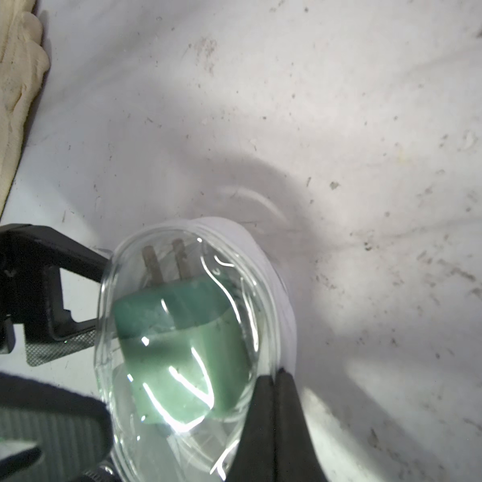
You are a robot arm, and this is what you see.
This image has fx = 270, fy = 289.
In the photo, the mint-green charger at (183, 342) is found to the left of the gripper.
